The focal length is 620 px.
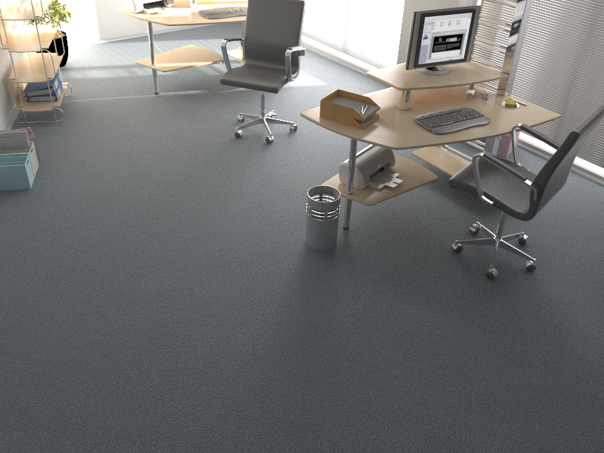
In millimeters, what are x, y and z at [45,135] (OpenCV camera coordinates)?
(-2114, -745, 5197)

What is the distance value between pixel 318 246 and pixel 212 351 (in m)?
1.07

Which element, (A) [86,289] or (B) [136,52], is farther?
(B) [136,52]

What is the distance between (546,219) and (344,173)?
1.52 meters

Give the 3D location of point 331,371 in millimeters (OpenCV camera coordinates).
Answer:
(151, 734, 3124)

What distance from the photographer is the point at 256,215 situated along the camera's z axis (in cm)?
431

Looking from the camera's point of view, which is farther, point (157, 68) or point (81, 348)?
point (157, 68)

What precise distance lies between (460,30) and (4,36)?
3.63 m

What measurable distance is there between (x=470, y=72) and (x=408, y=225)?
1128 millimetres

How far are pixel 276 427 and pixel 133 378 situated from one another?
760 millimetres

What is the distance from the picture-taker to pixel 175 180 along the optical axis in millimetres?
4664

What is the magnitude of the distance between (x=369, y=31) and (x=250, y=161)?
246cm

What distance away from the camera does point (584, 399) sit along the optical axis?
303cm

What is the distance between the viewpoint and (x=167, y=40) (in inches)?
291

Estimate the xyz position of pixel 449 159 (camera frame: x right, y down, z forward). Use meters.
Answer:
(1.15, -0.52, 4.82)

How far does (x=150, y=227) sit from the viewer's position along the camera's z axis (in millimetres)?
4135

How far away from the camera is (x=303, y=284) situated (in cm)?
370

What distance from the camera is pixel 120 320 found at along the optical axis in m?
3.39

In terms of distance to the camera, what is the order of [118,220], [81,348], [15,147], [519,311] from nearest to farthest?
1. [81,348]
2. [519,311]
3. [118,220]
4. [15,147]

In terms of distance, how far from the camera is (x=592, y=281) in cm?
382

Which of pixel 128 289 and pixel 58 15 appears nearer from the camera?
pixel 128 289

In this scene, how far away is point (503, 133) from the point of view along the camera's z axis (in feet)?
12.6

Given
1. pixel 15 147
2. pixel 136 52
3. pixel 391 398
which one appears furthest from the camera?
pixel 136 52
